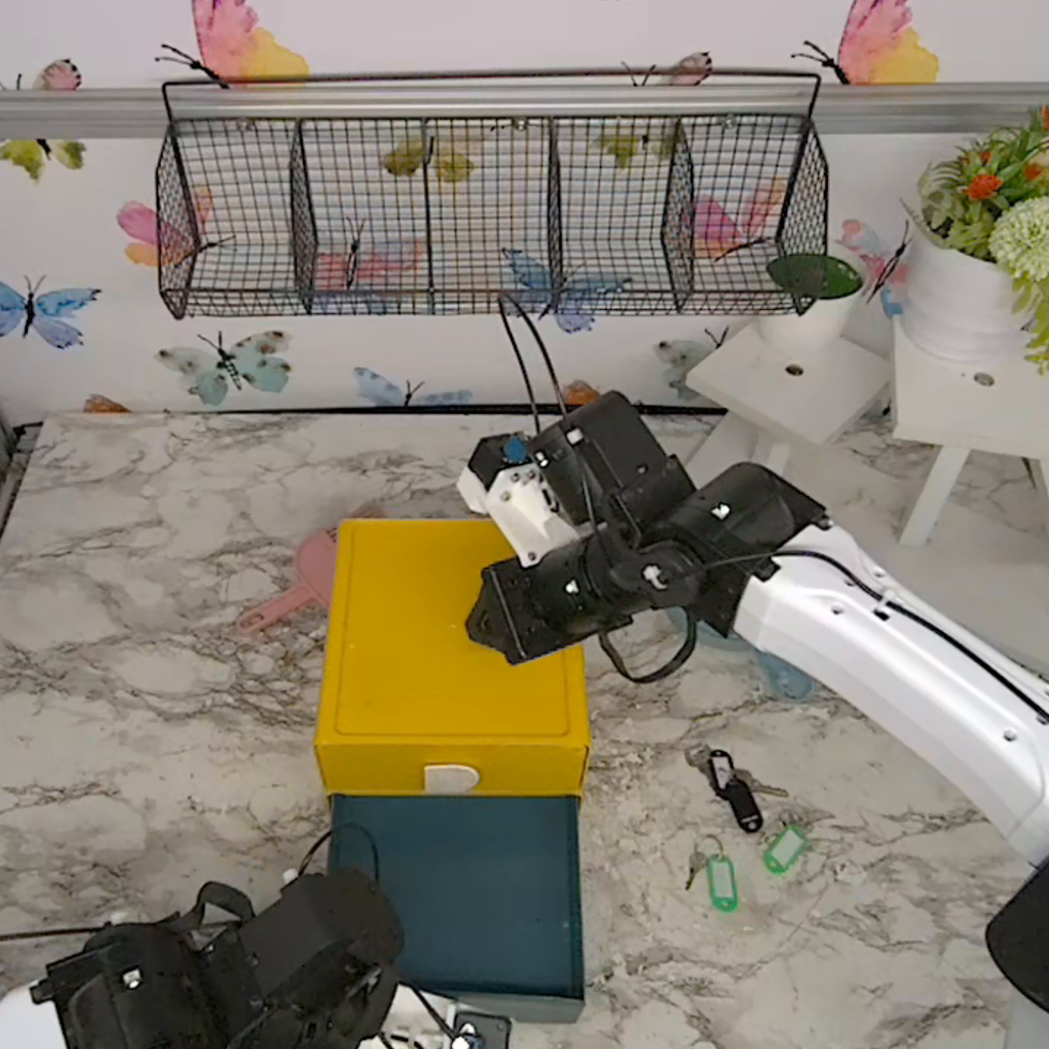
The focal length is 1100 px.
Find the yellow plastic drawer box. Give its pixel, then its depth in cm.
(423, 704), 76.3 cm
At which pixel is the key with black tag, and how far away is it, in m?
(742, 793), 0.959 m
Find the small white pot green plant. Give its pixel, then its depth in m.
(812, 290), 1.036 m
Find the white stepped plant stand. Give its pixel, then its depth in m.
(948, 410), 0.940 m
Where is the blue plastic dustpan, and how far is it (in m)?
(795, 689), 1.007 m
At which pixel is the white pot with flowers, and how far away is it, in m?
(995, 269), 0.866 m
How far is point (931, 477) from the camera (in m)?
1.04
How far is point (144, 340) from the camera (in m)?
1.19
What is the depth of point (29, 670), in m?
1.04
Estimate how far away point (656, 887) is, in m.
0.91
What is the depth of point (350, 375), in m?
1.25
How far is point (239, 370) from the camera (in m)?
1.23
